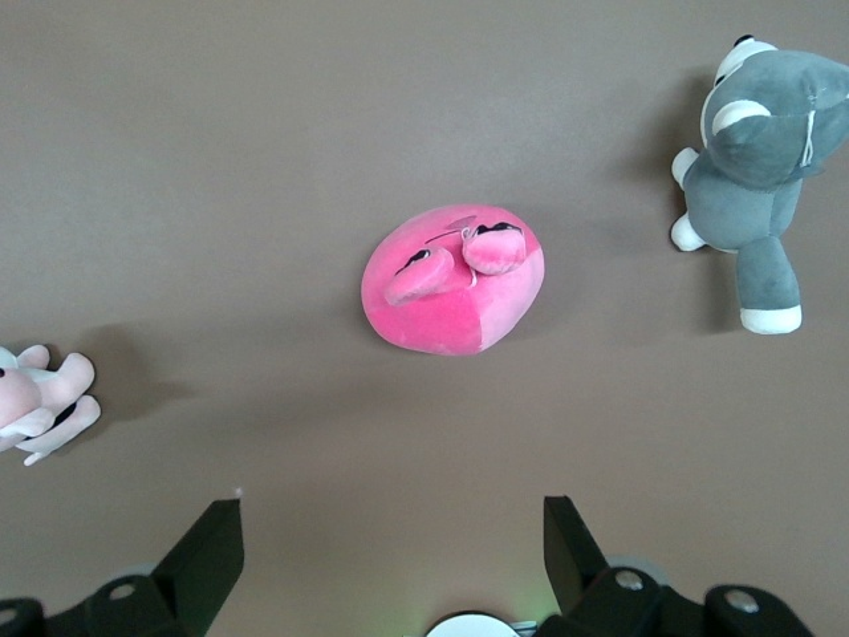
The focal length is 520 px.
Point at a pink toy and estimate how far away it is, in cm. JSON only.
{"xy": [455, 282], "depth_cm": 44.1}
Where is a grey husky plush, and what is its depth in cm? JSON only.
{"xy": [759, 147], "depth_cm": 42.7}
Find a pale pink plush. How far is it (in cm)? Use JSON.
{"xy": [41, 397], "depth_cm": 54.4}
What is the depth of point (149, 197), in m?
0.587
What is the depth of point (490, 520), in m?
0.660
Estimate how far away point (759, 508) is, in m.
0.648
